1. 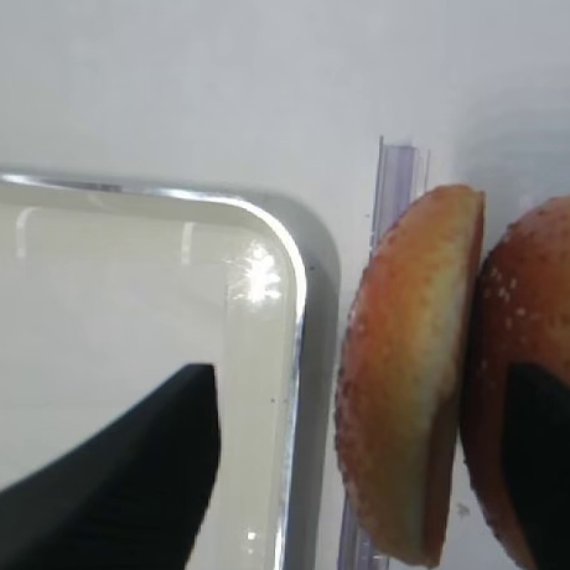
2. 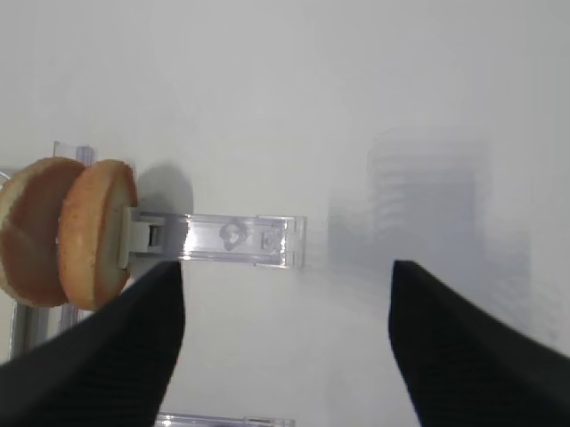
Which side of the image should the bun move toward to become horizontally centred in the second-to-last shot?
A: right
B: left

B

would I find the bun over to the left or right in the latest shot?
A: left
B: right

A

